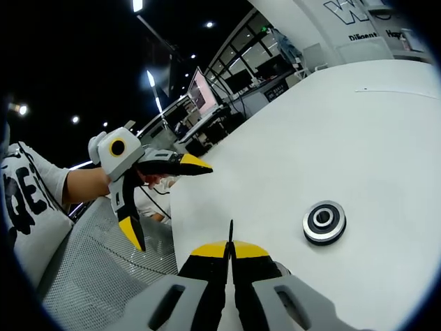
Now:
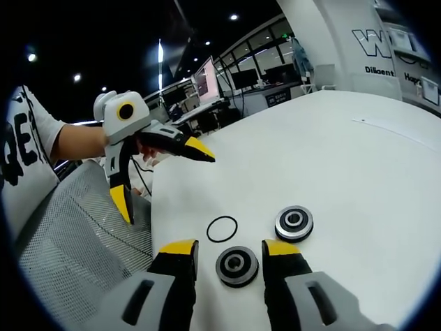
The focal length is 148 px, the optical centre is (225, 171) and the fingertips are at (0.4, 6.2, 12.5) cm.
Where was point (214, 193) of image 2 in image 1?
[230, 204]
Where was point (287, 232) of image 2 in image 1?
[317, 234]
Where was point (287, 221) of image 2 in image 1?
[316, 221]
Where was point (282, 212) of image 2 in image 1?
[308, 212]
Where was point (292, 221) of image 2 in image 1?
[321, 220]
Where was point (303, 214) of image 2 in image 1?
[333, 209]
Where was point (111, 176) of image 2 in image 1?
[118, 210]
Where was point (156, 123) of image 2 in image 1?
[150, 151]
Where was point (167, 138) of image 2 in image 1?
[164, 162]
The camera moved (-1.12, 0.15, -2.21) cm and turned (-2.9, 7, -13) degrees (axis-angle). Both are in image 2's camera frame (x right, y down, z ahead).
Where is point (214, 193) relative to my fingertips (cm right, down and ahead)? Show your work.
Same point in image 1: (230, 204)
Lens distortion: small
Corrected for the turn = (230, 204) rotated by (2.9, -7, 13) degrees = (205, 195)
Disparity in x = 205 - 214 = -9 px, too small to triangulate
Depth by eye ≈ 26.3 cm
Right of the camera = (x - centre x) · depth / focal length = (214 - 225) · 26.3 / 148 = -2.0 cm
Down from the camera = (y - centre y) · depth / focal length = (193 - 171) · 26.3 / 148 = 3.9 cm
From the fingertips = (right, down, depth) - fingertips = (-2.0, 3.9, 26.3) - (0.4, 6.2, 12.5) = (-2.4, -2.3, 13.8) cm
Is that point where the fingertips would close? no
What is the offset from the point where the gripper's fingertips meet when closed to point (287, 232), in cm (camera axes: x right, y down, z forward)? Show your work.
Same point in image 1: (317, 234)
Lens distortion: too large to triangulate
Depth by eye ≈ 13.2 cm
Right of the camera ≈ 6.2 cm
Down from the camera ≈ 6.1 cm
From the fingertips = (right, down, depth) - fingertips = (6.2, 6.1, 13.2) - (0.4, 6.2, 12.5) = (5.8, -0.1, 0.7) cm
Is that point where the fingertips would close? no
